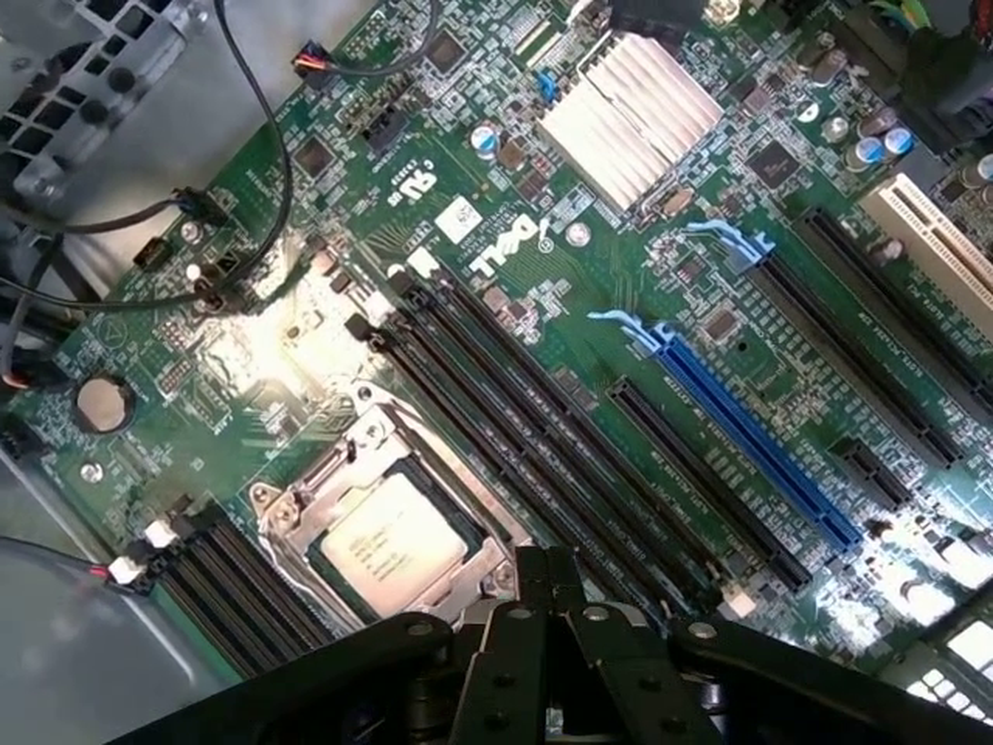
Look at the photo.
Q: Which way should the camera pan to bring the green motherboard located at column 242, row 388 to the middle of the frame: left or right?
A: left
Q: To slide the green motherboard located at column 242, row 388 away from the centre of the photo, which side of it should I push, left or right?
A: right
